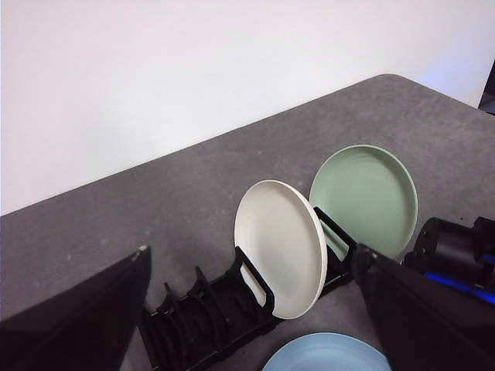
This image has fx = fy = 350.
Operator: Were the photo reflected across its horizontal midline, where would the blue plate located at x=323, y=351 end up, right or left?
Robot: right
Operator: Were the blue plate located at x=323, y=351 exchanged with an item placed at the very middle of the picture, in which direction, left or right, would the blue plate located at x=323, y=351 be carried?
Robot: left
